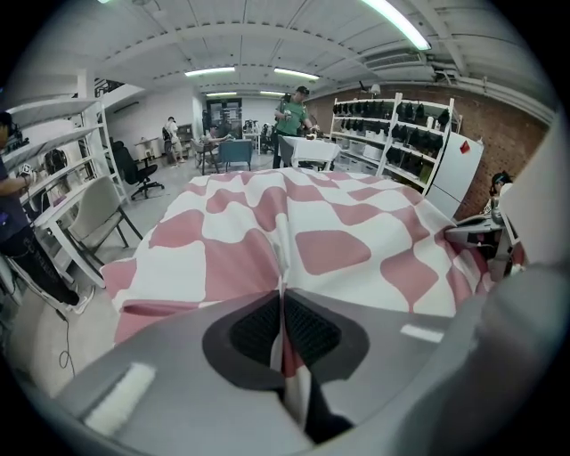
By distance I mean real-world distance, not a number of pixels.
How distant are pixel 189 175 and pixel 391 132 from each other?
421.3cm

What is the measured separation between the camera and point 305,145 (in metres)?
1.491

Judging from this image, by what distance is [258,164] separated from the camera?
10.789 feet

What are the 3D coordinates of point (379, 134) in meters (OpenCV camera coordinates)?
(1.938, -1.754, 1.979)

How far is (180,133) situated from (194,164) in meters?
2.089

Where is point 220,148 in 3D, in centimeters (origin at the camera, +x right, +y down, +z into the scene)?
(-122.3, -154.2, 236.9)

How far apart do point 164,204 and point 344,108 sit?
4.436 m

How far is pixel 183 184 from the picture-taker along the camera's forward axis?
2196 millimetres

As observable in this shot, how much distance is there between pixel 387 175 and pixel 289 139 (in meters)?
2.202

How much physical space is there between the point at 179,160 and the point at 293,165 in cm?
446.7

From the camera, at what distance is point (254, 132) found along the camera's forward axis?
395.2 cm

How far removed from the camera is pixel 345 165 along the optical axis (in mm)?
3109

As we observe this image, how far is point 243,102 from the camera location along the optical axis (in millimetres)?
4359

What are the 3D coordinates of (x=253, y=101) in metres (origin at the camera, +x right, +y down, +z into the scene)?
(-1.147, -5.117, 4.378)

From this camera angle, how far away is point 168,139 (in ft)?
10.182

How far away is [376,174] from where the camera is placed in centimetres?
230.1

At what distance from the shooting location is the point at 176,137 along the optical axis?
326.0cm
